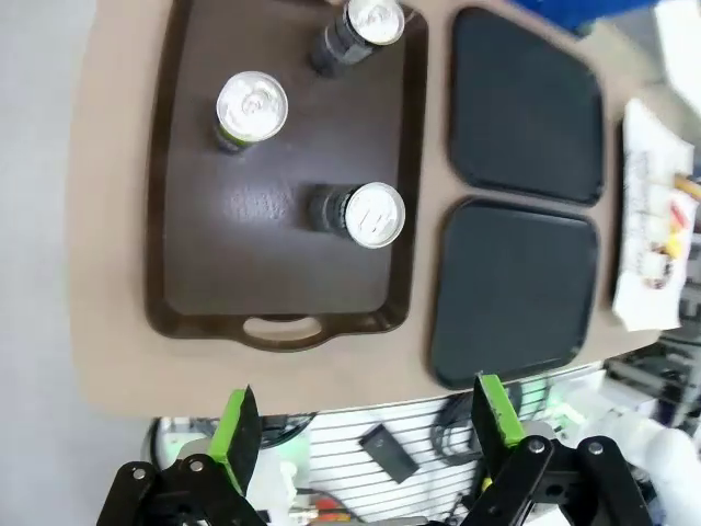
[request] What depth does the camera see the cans at <367, 214> at? Roughly is fine. Tell me briefly.
[reply] That's 0.31 meters.
[request] What depth does the camera see the spot at pixel <206, 349> at? Roughly is fine. Tell me briefly.
[reply] That's 0.40 meters.
[request] What depth does the camera see the spot at pixel <227, 219> at? Roughly is fine. Tell me briefly.
[reply] That's 0.39 meters.
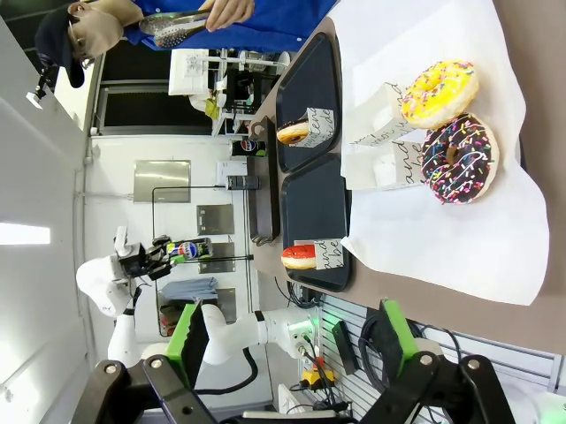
[request] What depth does the camera see the yellow donut at <439, 91> at? Roughly is fine. Tell me briefly.
[reply] That's 0.26 meters.
[request] What depth does the camera see the chocolate-sprinkle donut at <460, 159> at? Roughly is fine. Tell me briefly.
[reply] That's 0.26 meters.
[request] What depth does the camera see the spot at pixel <465, 42> at? Roughly is fine. Tell me briefly.
[reply] That's 0.27 meters.
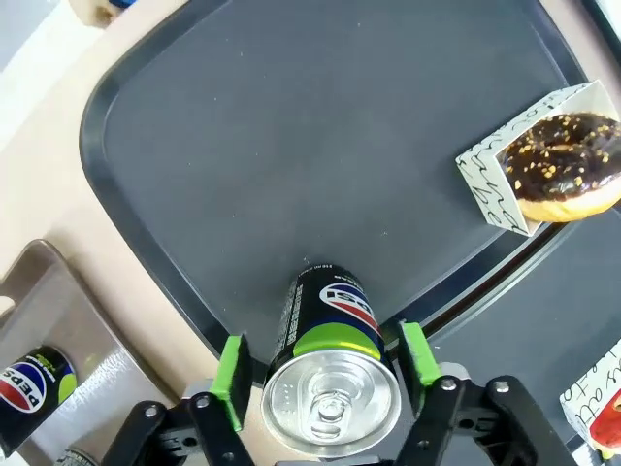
[request] What depth does the camera see the can at <329, 335> at? Roughly is fine. Tell me briefly.
[reply] That's 0.12 meters.
[request] What depth does the camera see the spot at pixel <597, 115> at? Roughly is fine. Tell me briefly.
[reply] That's 0.15 meters.
[request] What depth does the camera see the spot at pixel <301, 276> at? Roughly is fine. Tell me briefly.
[reply] That's 0.22 meters.
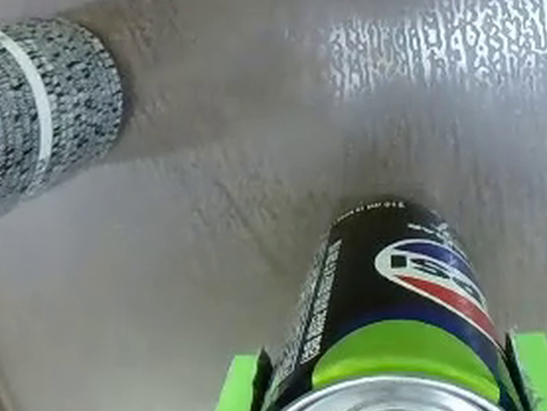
[request] What depth does the camera see the spot at pixel <66, 305> at? Roughly is fine. Tell me briefly.
[reply] That's 0.26 meters.
[request] What depth does the camera see the spot at pixel <443, 382> at? Roughly is fine. Tell me briefly.
[reply] That's 0.11 meters.
[request] What depth does the camera see the spot at pixel <514, 372> at? Roughly is fine. Tell me briefly.
[reply] That's 0.13 meters.
